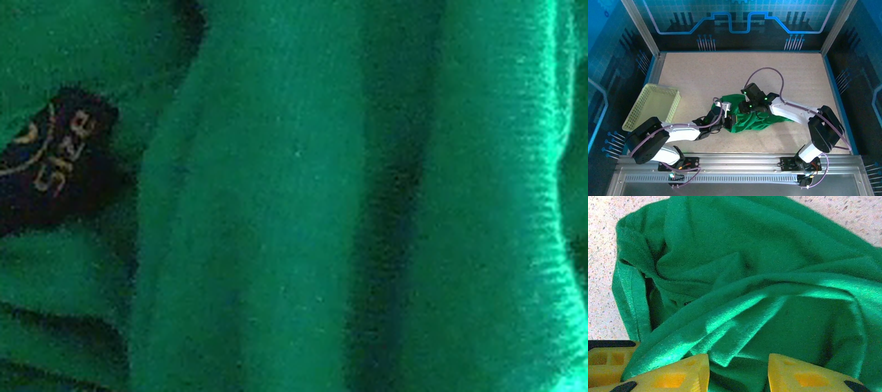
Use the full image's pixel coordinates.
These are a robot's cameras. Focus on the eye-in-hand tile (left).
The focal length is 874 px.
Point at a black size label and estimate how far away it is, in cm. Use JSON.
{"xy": [50, 157], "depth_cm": 9.7}
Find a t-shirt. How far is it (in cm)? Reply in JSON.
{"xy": [373, 249], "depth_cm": 6.7}
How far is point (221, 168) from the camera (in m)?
0.069
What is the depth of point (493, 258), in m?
0.062
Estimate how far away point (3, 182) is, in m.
0.094
